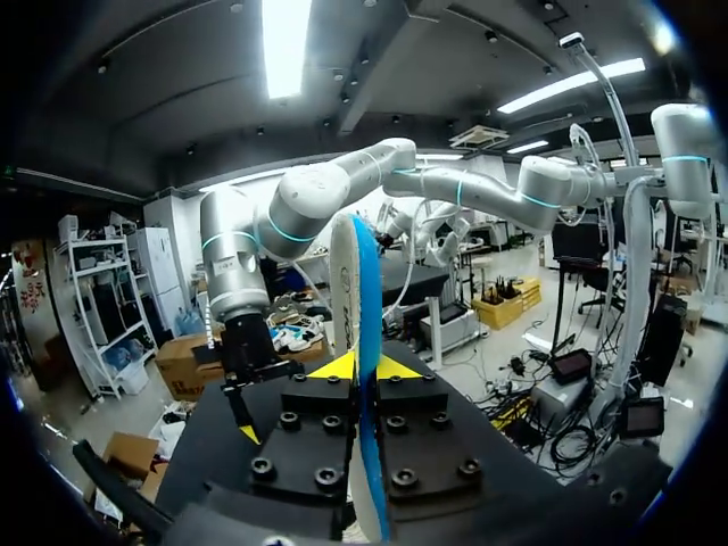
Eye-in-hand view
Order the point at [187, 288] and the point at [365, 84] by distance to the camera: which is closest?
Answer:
The point at [365, 84].
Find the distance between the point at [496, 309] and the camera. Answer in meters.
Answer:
~2.01 metres.
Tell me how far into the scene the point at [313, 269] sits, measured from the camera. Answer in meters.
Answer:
~4.60 metres.
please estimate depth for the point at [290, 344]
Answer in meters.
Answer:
~1.30 metres.
